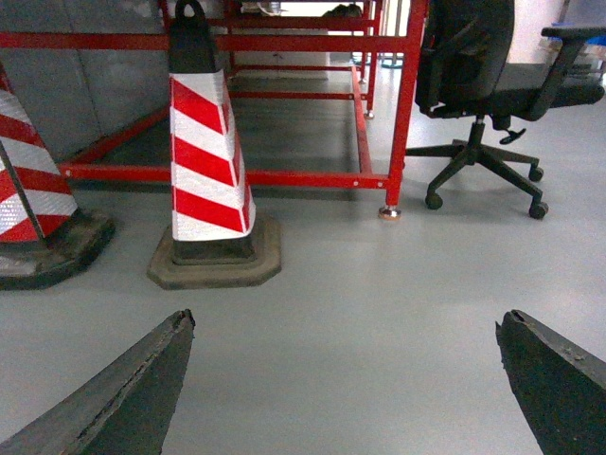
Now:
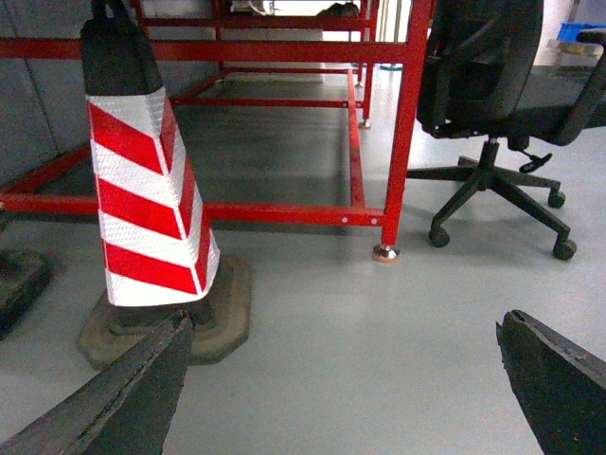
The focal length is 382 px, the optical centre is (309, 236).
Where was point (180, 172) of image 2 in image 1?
[232, 134]
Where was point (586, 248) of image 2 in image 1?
[557, 210]
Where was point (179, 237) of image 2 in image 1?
[232, 184]
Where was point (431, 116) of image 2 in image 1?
[426, 98]
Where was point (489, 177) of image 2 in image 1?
[476, 153]
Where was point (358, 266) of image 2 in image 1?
[366, 222]
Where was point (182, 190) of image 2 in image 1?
[234, 148]
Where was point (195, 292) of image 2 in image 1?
[241, 230]
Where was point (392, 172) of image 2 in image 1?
[394, 146]
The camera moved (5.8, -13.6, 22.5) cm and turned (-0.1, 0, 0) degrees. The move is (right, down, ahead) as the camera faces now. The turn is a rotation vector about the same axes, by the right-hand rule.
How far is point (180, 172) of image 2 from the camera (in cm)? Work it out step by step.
Match in image 1: (232, 134)
Lens distortion: small
With the camera's turn undone = (232, 134) rotated by (0.1, 0, 0) degrees = (232, 133)
Shift in x = 232 − 180 = 52 px
Pixels from centre = 232 − 309 = -77 px
Depth = (focal length × move right − pixels from centre × move ahead) / shift = (382 × 5.8 − (-77) × 22.5) / 52 = (2215.6 − (-1732.5)) / 52 = 3948.1 / 52 = 75.9 cm
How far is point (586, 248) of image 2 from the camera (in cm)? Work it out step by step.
Match in image 1: (557, 210)
Lens distortion: small
With the camera's turn undone = (557, 210) rotated by (0.1, 0, 0) degrees = (557, 209)
Shift in y = 209 − 248 = -39 px
Pixels from centre = 209 − 236 = -27 px
Depth = (focal length × move down − pixels from centre × move ahead) / shift = (382 × (-13.6) − (-27) × 22.5) / (-39) = (-5195.2 − (-607.5)) / (-39) = -4587.7 / (-39) = 117.6 cm
